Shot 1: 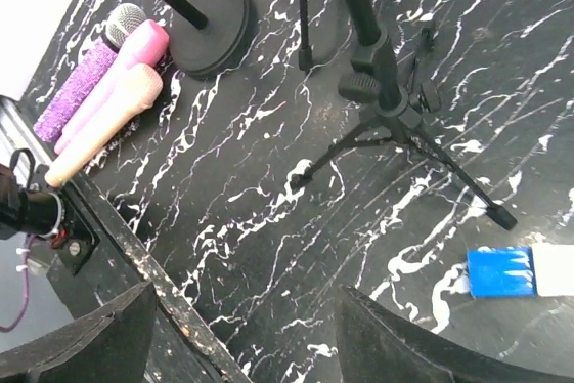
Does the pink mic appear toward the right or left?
left
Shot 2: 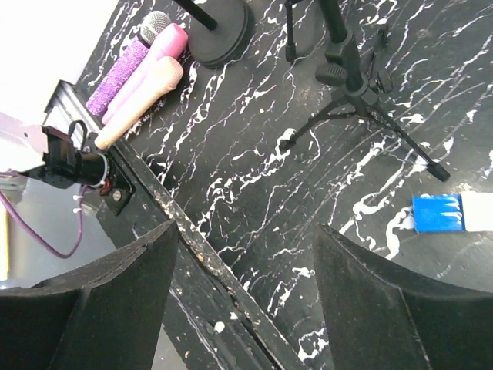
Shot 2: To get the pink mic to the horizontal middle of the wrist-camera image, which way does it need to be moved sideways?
right
